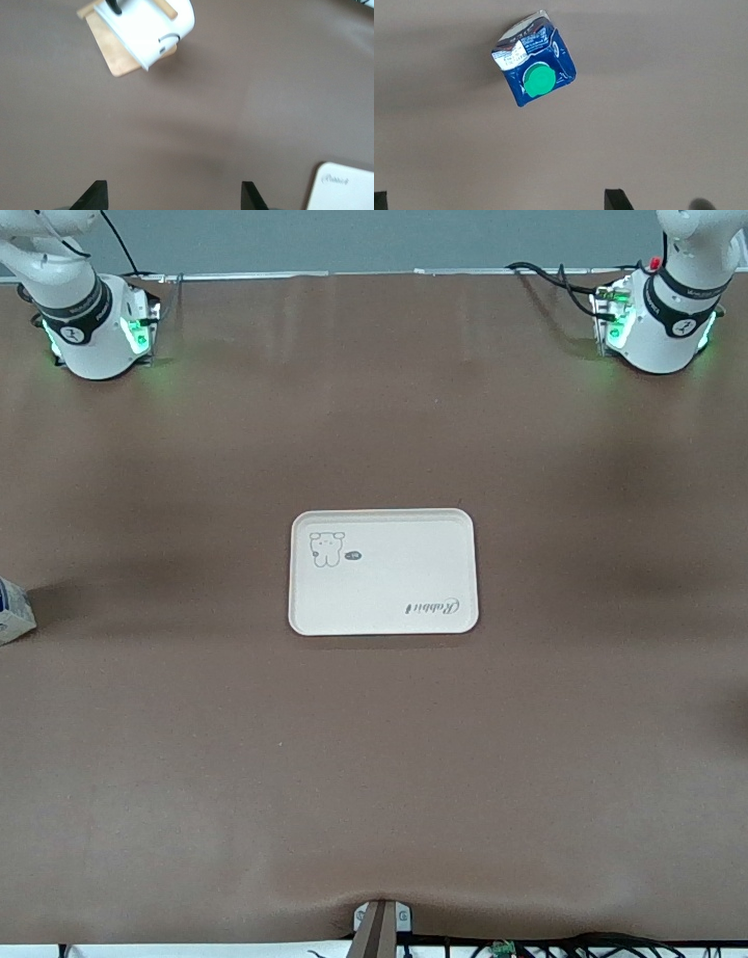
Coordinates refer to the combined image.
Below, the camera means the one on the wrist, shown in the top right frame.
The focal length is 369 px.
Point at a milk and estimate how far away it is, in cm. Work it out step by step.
Position in the image: (536, 71)
Endpoints: (503, 73), (563, 42)
Size in pixels = √((563 - 503)² + (73 - 42)²) = 68 px
Actual size ≈ 7.4 cm
Distance from the camera = focal length · actual size / size in pixels = 369 · 7.4 / 68 = 40.2 cm
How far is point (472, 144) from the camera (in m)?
0.601
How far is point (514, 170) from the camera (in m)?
0.612
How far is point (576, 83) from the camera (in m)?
0.578
